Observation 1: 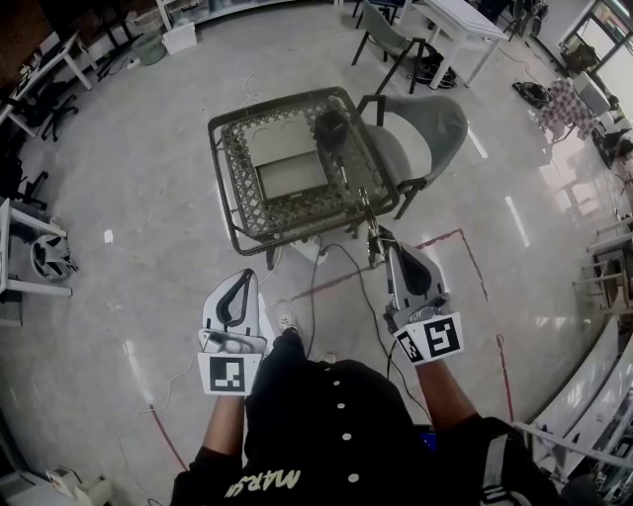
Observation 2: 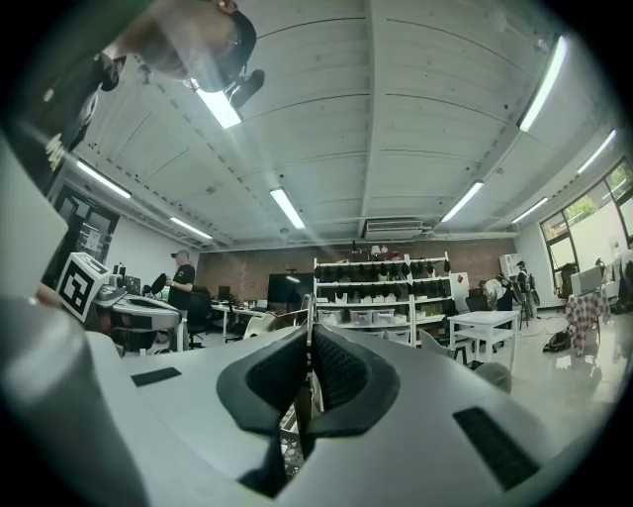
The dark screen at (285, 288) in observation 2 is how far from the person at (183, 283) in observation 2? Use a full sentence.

The distance separating the person at (183, 283) in observation 2 and the dark screen at (285, 288) in observation 2 is roughly 222 centimeters.

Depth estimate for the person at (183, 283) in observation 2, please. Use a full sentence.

Along the camera's viewing axis, the person at (183, 283) in observation 2 is 167 centimeters out.

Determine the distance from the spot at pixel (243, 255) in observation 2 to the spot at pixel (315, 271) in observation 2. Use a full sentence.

A string stretched from the spot at pixel (243, 255) in observation 2 to the spot at pixel (315, 271) in observation 2 would measure 268 centimeters.

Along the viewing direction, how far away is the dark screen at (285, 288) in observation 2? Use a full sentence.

The z-distance from the camera to the dark screen at (285, 288) in observation 2 is 353 centimeters.

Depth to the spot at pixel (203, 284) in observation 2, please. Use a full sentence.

The camera's distance to the spot at pixel (203, 284) in observation 2 comes out to 454 centimeters.

